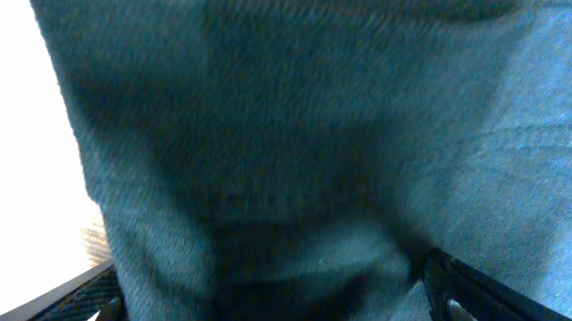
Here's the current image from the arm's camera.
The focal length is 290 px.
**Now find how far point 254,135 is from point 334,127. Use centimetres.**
The actual distance between point 334,127 and point 254,135 is close to 2.2 cm.

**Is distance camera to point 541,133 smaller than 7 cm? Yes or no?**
No

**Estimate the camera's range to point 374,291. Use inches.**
Relative to the camera, point 374,291 sits at a depth of 3.7 in.

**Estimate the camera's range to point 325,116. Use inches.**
From the viewpoint of this photo, point 325,116 is 3.1 in away.

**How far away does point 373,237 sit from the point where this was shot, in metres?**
Point 373,237 lies at roughly 0.089 m from the camera.

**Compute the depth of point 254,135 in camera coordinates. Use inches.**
From the lens, point 254,135 is about 3.1 in away.

